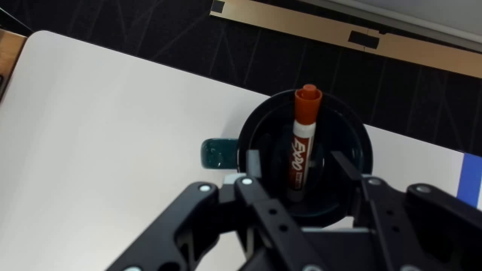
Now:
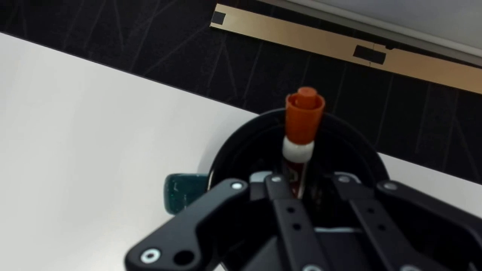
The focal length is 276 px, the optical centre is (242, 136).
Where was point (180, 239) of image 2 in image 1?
on the gripper
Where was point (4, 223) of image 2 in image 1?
[66, 187]
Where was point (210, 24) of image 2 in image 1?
[210, 12]
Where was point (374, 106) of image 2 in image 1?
[368, 89]
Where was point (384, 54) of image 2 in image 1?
[377, 39]
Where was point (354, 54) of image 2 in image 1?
[349, 39]
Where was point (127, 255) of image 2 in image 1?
on the gripper
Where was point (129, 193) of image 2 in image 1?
[165, 160]
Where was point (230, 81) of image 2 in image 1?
[230, 68]
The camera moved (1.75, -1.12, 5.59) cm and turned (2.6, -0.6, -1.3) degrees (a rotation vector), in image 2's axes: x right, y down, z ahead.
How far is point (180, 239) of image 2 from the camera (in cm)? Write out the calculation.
In image 1: it moves with the camera, so can't triangulate
Depth by eye ~ 8.9 cm
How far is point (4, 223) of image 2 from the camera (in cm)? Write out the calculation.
In image 1: (66, 187)
Lens distortion: small
Without the rotation = (66, 187) rotated by (-2.6, 0.6, 1.3) degrees = (67, 196)
Shift in x = 67 - 4 = 63 px
Pixels from centre = 67 - 242 = -175 px
Depth = (focal length * move right - pixels from centre * move ahead) / shift = (276 * 1.75 - (-175) * 5.59) / 63 = (483 - (-978.25)) / 63 = 1461.25 / 63 = 23.2 cm
